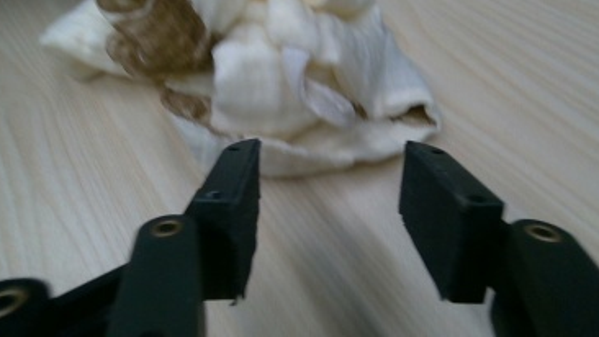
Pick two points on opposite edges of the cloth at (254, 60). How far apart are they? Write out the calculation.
True size ≈ 16.5 cm
Edge pixels: (61, 60), (408, 60)
Size in the image = 408 - 61 = 347 px
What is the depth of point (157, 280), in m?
0.054
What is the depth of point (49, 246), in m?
0.131
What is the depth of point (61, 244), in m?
0.131
